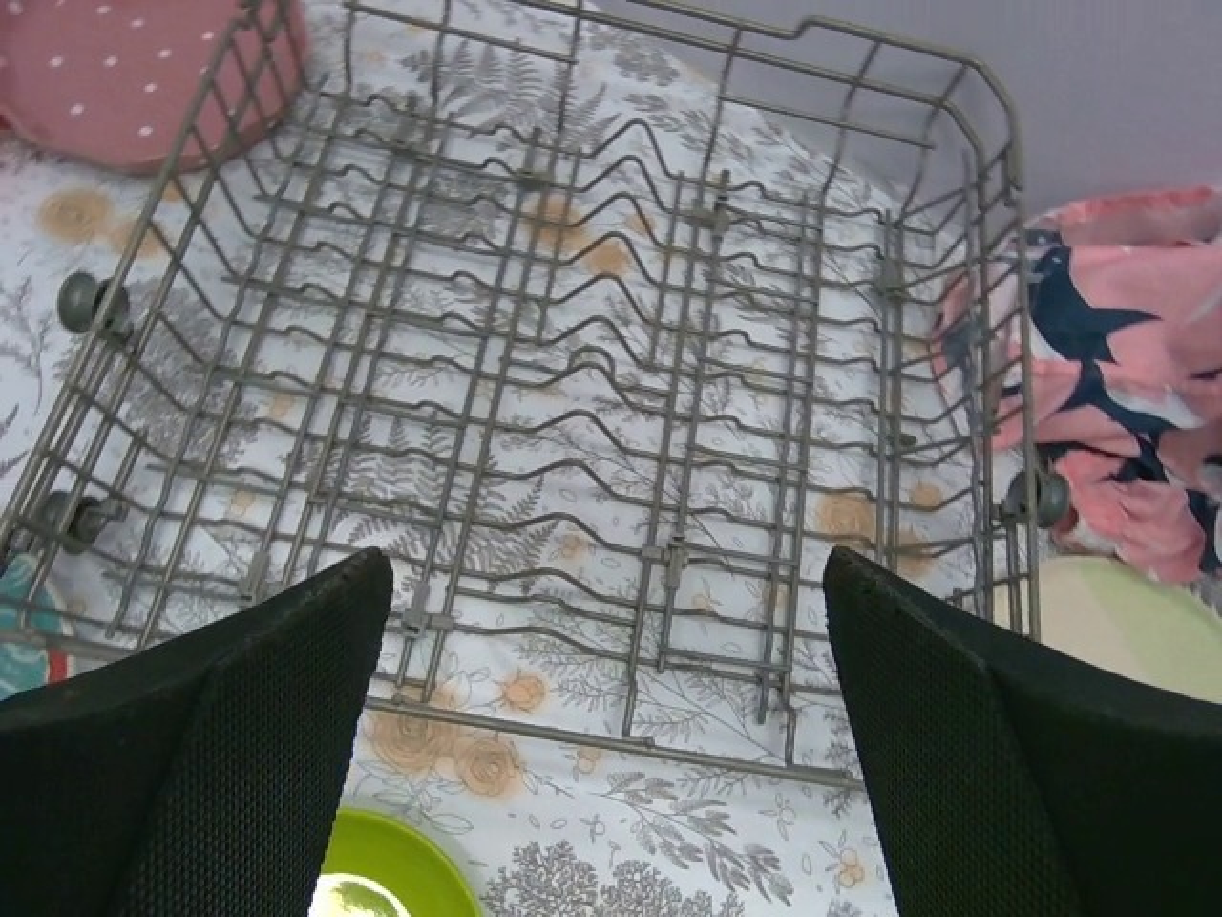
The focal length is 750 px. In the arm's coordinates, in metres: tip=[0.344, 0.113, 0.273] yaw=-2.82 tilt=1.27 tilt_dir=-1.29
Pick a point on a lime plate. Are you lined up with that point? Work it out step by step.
Lime plate: at (384, 870)
Where the gripper would land if lowered vertically: (545, 693)
Error right in the image ≈ -0.071 m
Error up in the image ≈ -0.082 m
Image right, in the arm's axes = (cos(yaw), sin(yaw)) = (cos(-2.82), sin(-2.82)) = (-0.949, -0.316)
Image up, in the arm's axes = (-sin(yaw), cos(yaw)) = (0.316, -0.949)
Move = error right × image right + error up × image up = -0.071 × (-0.949, -0.316) + (-0.082) × (0.316, -0.949) = (0.041, 0.100) m
Target = tip + move = (0.344, 0.113) + (0.041, 0.100) = (0.385, 0.213) m
Distance to move = √(0.041² + 0.100²) = 0.108 m
Lined up (within 0.02 m)? 0.108 ≥ 0.02, so no
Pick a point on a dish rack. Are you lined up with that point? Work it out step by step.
Dish rack: at (333, 276)
Where the gripper would land if lowered vertically: (545, 693)
Error right in the image ≈ -0.138 m
Error up in the image ≈ 0.238 m
Image right, in the arm's axes = (cos(yaw), sin(yaw)) = (cos(-2.82), sin(-2.82)) = (-0.949, -0.316)
Image up, in the arm's axes = (-sin(yaw), cos(yaw)) = (0.316, -0.949)
Move = error right × image right + error up × image up = -0.138 × (-0.949, -0.316) + 0.238 × (0.316, -0.949) = (0.206, -0.182) m
Target = tip + move = (0.344, 0.113) + (0.206, -0.182) = (0.550, -0.069) m
Distance to move = √(0.206² + (-0.182)²) = 0.275 m
Lined up (within 0.02 m)? 0.275 ≥ 0.02, so no
